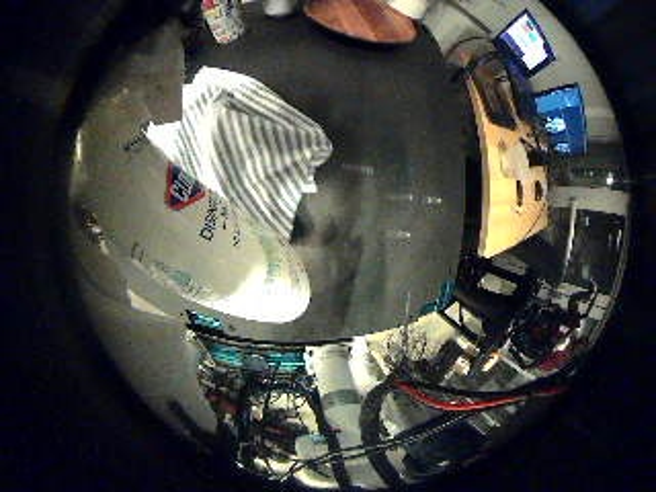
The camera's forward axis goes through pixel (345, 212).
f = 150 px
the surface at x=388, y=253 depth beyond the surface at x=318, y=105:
4 cm.
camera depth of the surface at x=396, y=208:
25 cm.
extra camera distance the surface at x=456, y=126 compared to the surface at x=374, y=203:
4 cm.
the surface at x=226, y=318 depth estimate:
19 cm.
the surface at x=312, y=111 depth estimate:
21 cm.
